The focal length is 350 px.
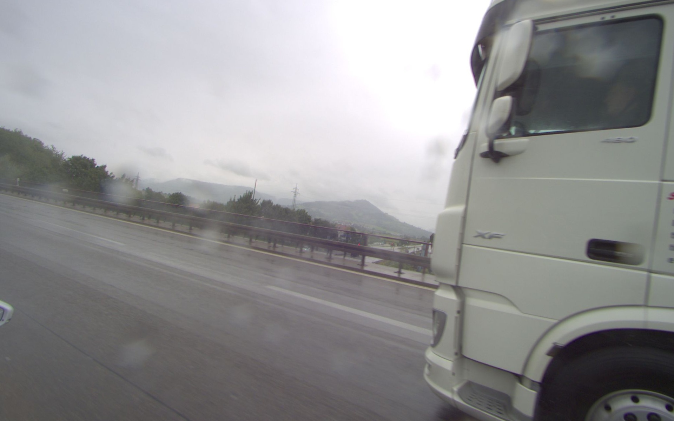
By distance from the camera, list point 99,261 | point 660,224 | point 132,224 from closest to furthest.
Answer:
point 660,224 < point 99,261 < point 132,224

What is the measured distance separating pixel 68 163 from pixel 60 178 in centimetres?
356

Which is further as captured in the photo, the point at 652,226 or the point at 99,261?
the point at 99,261

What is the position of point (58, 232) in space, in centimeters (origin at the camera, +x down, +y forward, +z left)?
(36, 1065, 862)

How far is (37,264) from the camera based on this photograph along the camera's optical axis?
6.44 m

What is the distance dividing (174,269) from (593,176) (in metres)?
7.59

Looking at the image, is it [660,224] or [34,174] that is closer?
[660,224]

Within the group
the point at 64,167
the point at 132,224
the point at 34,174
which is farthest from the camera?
the point at 64,167

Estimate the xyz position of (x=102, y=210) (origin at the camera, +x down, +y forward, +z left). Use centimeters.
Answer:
(-58, 2207, 1505)

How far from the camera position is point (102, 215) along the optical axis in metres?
19.0

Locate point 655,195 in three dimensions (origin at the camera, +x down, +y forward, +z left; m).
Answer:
(-0.13, 1.95, -1.78)

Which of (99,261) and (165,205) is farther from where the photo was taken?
(165,205)

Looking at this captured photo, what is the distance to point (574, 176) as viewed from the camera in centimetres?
217

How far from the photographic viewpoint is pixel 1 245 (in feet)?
24.9

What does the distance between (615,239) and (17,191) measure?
3627 cm

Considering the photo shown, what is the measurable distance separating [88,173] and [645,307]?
62199 mm

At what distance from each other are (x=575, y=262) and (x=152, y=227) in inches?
686

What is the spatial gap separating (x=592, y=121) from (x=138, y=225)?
18.5 m

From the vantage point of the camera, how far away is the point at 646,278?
1946 mm

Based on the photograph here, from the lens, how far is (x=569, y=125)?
2202 mm

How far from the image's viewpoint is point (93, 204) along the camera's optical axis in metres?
20.8

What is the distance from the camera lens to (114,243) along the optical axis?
10182 millimetres

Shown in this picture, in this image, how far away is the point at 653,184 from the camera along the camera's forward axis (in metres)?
1.97
